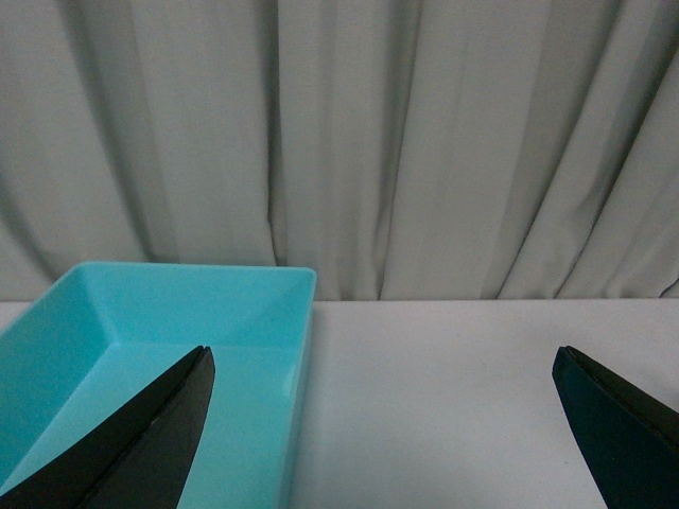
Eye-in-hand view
<question>How far forward along the tool axis does the teal box at (x=114, y=322) sit relative to the gripper's fingertips?</question>
<answer>Estimated 287 mm.</answer>
<question>Is the gripper currently to the right of the teal box at (x=114, y=322), so that it must move left?</question>
<answer>Yes.</answer>
